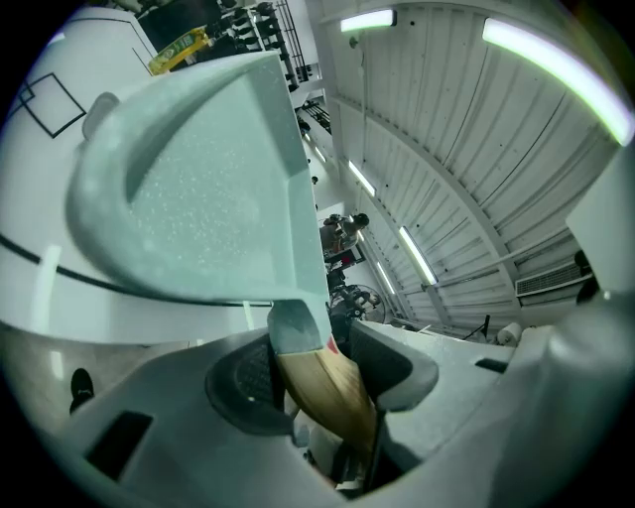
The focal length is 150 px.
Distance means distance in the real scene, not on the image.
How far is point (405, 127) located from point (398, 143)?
0.28m

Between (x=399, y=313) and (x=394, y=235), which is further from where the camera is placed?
(x=399, y=313)

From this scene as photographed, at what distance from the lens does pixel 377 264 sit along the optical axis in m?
4.77

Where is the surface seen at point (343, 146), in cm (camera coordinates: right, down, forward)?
(77.1, -329.0, 403.8)

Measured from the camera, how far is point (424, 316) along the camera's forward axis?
3.79 meters

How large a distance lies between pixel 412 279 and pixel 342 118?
15.595ft

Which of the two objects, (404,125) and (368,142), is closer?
(404,125)

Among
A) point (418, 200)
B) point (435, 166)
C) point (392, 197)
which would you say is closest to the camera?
point (435, 166)

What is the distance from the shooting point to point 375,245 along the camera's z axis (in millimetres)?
4870

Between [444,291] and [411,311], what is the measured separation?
84.84 inches

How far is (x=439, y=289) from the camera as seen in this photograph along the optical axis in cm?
268.4

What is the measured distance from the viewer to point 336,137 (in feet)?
12.54

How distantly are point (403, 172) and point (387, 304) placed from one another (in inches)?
159.25

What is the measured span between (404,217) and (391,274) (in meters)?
2.24

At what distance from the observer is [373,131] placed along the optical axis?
2460 mm

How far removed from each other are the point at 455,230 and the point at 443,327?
94.23 inches

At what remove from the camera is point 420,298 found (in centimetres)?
369.7

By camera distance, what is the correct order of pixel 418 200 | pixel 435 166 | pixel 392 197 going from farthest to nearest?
pixel 392 197, pixel 418 200, pixel 435 166

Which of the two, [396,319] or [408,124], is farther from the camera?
[396,319]

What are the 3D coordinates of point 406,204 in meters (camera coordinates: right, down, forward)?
(1.801, -0.984, 2.759)

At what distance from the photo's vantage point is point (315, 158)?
469.7 centimetres

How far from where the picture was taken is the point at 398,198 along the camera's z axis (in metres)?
2.93

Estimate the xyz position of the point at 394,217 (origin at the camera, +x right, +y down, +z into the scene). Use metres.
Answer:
(1.883, -0.869, 3.459)
